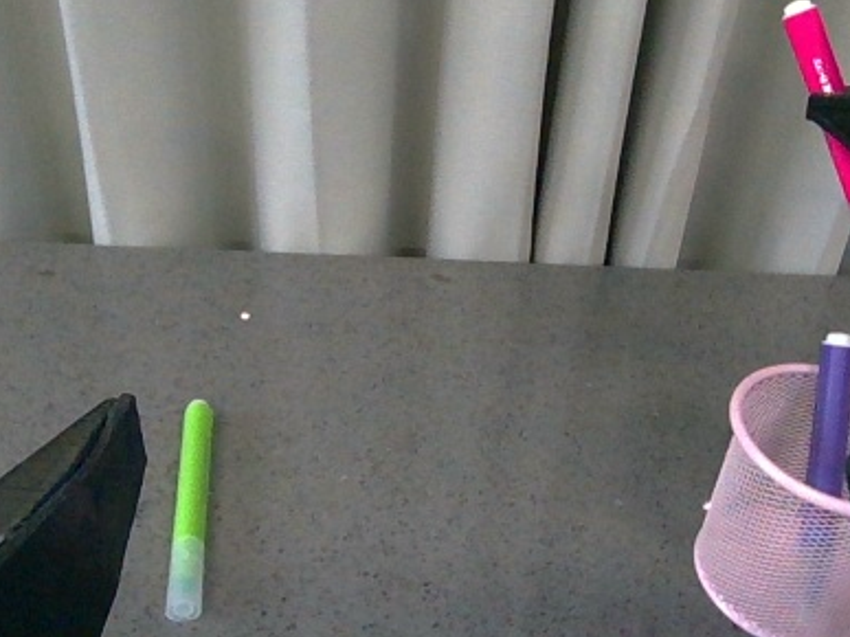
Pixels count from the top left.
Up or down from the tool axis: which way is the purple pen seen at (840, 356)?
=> down
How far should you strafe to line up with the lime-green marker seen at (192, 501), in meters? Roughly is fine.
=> left 0.12 meters
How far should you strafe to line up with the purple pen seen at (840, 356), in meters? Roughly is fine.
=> right 0.18 meters
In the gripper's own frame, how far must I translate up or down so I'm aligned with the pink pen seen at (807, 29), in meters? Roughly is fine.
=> down 0.03 meters
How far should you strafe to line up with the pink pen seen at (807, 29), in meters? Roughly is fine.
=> right 0.16 meters
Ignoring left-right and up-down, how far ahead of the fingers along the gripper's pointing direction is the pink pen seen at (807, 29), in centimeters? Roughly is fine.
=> 28 centimeters
